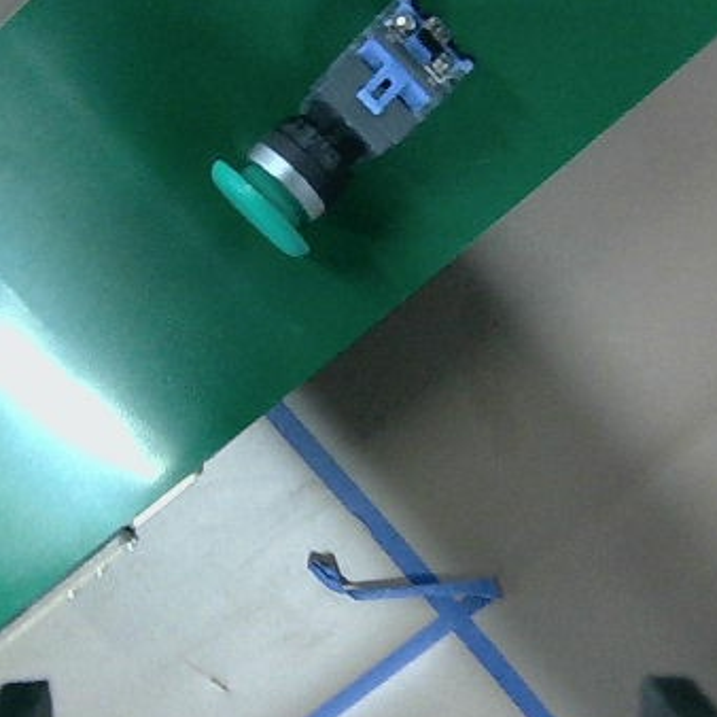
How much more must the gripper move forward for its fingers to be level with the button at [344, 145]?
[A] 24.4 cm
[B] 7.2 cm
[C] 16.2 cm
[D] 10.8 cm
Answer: [C]
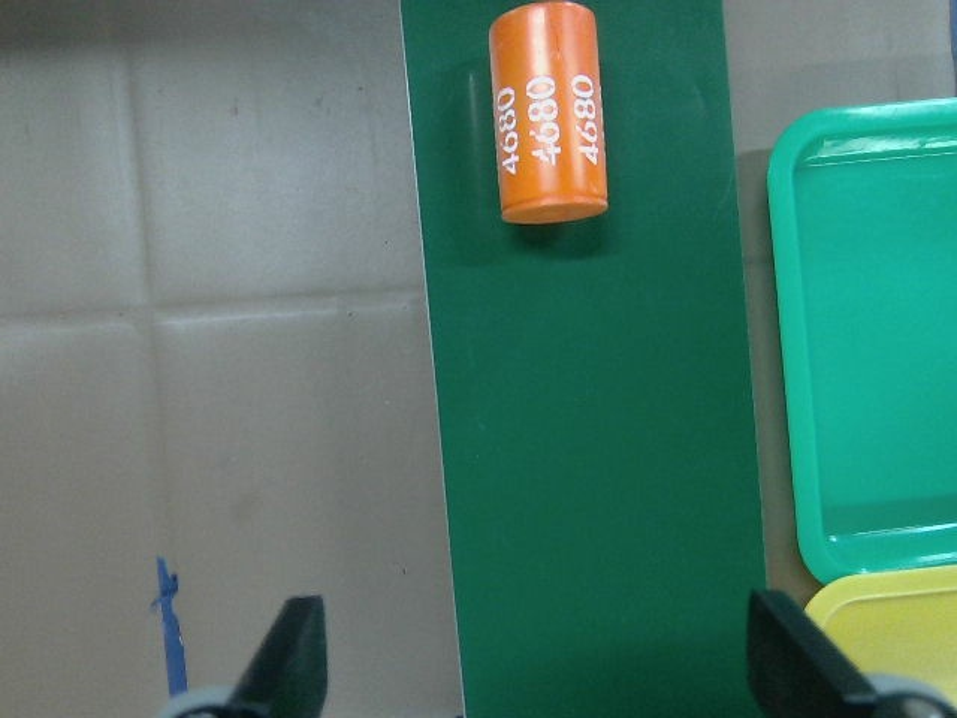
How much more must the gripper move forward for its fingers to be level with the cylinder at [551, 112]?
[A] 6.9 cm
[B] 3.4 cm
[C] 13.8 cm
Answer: [C]
